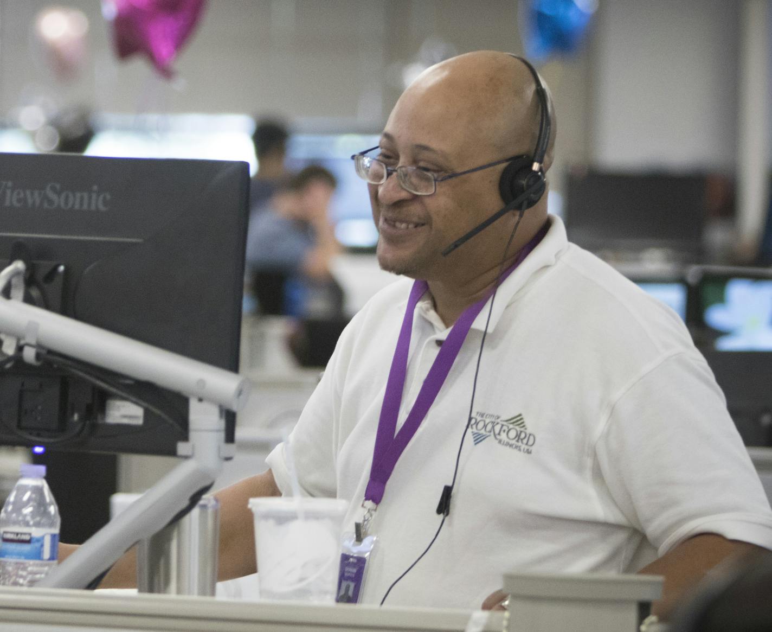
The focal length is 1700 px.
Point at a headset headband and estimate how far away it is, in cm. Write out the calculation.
Pixel: (542, 117)
Edges: (526, 58), (541, 171)
Size in pixels = √((541 − 526)² + (171 − 58)²) = 114 px
Real size ≈ 12.6 cm
Depth = focal length × real size ÷ size in pixels = 1700 × 12.6 ÷ 114 = 187.9 cm
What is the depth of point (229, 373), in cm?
153.1
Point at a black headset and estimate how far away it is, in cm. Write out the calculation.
Pixel: (520, 170)
Edges: (447, 255), (546, 91)
Size in pixels = √((546 − 447)² + (255 − 91)²) = 192 px
Real size ≈ 21.0 cm
Depth = focal length × real size ÷ size in pixels = 1700 × 21.0 ÷ 192 = 185.9 cm
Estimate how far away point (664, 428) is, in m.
1.68
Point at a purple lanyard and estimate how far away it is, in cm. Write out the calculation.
Pixel: (429, 385)
Edges: (364, 497), (545, 223)
Size in pixels = √((545 − 364)² + (497 − 223)²) = 328 px
Real size ≈ 34.8 cm
Depth = focal length × real size ÷ size in pixels = 1700 × 34.8 ÷ 328 = 180.4 cm
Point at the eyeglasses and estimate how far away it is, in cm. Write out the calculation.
Pixel: (407, 174)
Edges: (358, 171), (516, 157)
Size in pixels = √((516 − 358)² + (171 − 157)²) = 159 px
Real size ≈ 17.6 cm
Depth = focal length × real size ÷ size in pixels = 1700 × 17.6 ÷ 159 = 188.2 cm
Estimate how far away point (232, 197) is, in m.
1.57
